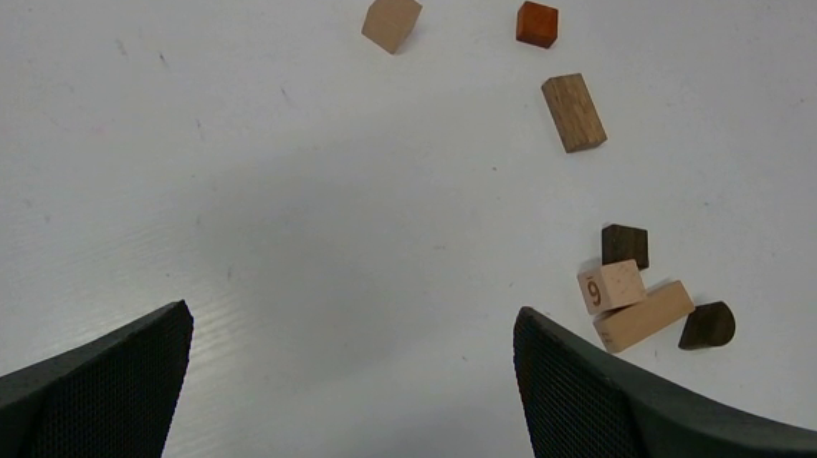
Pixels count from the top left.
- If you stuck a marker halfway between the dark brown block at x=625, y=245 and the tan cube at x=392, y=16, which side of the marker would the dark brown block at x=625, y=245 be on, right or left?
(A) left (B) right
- B
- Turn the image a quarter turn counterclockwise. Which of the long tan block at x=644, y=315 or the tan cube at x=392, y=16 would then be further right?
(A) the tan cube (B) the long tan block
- B
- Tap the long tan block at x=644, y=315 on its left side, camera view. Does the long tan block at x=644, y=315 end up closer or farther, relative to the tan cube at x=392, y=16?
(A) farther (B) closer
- A
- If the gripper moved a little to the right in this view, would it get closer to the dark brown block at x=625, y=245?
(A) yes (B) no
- A
